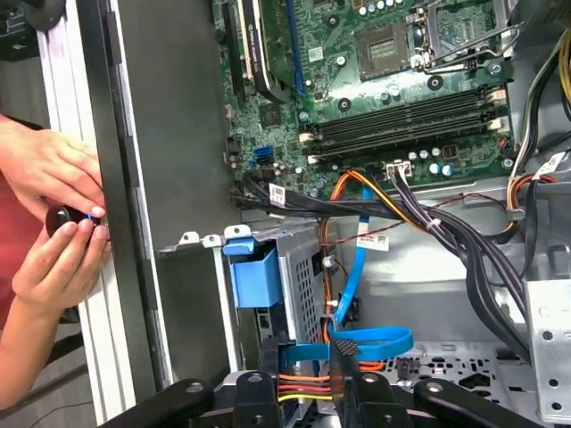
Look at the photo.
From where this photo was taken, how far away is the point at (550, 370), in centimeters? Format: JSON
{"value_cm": 14.6}
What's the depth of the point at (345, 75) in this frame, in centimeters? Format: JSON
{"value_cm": 31.2}
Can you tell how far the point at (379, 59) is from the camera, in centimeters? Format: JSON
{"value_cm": 29.9}
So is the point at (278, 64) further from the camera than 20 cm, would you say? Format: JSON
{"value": true}
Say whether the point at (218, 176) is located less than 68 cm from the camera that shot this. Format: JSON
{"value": true}
